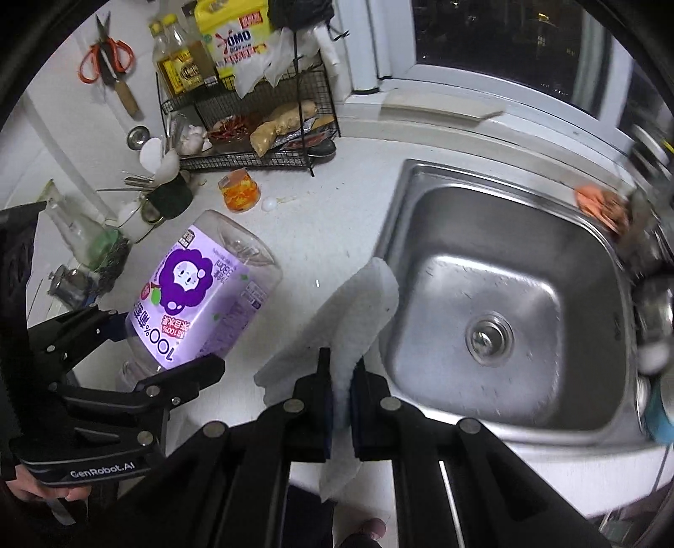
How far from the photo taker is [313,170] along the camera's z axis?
16.78 inches

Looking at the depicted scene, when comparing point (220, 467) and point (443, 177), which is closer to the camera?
point (220, 467)

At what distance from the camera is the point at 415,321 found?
468mm

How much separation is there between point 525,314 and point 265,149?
0.583m

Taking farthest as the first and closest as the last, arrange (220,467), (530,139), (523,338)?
(523,338) → (530,139) → (220,467)

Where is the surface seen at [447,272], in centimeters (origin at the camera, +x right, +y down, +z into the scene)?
(22.3, -3.0, 49.9)

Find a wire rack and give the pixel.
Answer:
(261,127)

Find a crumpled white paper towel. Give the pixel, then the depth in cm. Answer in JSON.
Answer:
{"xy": [358, 312], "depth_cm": 10.4}

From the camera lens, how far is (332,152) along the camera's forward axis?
0.412 m

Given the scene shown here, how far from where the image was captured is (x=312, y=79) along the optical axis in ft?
1.150

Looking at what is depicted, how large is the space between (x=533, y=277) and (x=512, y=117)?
0.335 metres

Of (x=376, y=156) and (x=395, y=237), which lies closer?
(x=395, y=237)

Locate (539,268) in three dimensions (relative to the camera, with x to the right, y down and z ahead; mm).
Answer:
(418, -40, 418)

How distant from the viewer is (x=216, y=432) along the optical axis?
6.2 centimetres

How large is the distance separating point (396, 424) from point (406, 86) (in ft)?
1.843

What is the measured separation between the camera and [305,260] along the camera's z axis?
0.332m

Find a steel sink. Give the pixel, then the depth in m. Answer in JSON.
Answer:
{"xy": [506, 312], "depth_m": 0.441}

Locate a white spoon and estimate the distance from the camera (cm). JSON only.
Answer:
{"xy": [270, 205], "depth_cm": 39.8}

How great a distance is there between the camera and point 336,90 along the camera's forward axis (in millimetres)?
386

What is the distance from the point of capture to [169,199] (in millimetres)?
408

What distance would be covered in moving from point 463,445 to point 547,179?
533 mm
